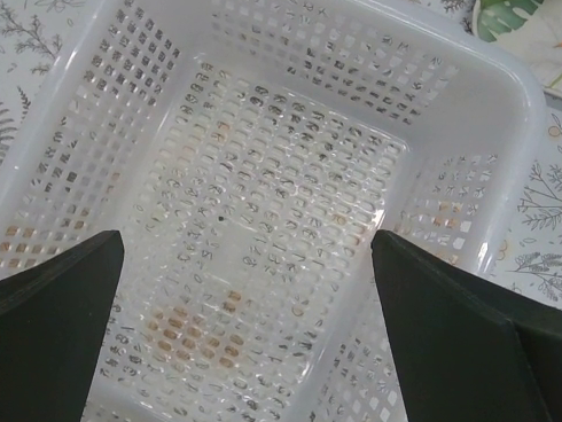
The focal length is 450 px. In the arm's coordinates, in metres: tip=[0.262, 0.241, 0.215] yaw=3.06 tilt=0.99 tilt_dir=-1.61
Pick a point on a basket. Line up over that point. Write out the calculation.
Basket: at (524, 106)
Spot straight below the gripper: (265, 240)
Error right in the picture ≈ 0.146 m
Error up in the picture ≈ 0.073 m
Picture right, in the arm's axes = (cos(yaw), sin(yaw)) = (cos(3.06), sin(3.06)) = (-0.997, 0.082)
Picture up, in the arm's axes = (-sin(yaw), cos(yaw)) = (-0.082, -0.997)
Move = error right × picture right + error up × picture up = 0.146 × (-0.997, 0.082) + 0.073 × (-0.082, -0.997) = (-0.152, -0.061) m
Goal = tip + move = (0.262, 0.241) + (-0.152, -0.061) = (0.110, 0.180) m
Length of the move = √((-0.152)² + (-0.061)²) = 0.164 m
Lined up before moving (within 0.02 m)? 0.164 ≥ 0.02, so no
